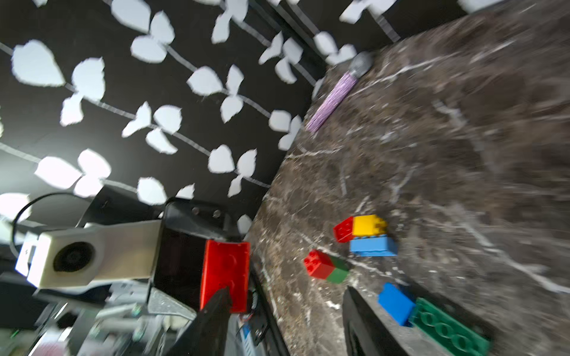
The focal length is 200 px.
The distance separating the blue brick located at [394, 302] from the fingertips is 24.7 centimetres.
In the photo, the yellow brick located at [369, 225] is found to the right of the gripper.
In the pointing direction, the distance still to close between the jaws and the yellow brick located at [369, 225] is 21.1 centimetres.
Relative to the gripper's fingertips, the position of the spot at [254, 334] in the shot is lower.
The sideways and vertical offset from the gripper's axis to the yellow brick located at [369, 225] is 14.5 centimetres to the right and 12.3 centimetres down.
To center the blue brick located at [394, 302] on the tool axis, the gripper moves 14.9 centimetres to the right and 16.3 centimetres down.
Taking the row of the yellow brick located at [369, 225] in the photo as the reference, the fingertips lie below it.
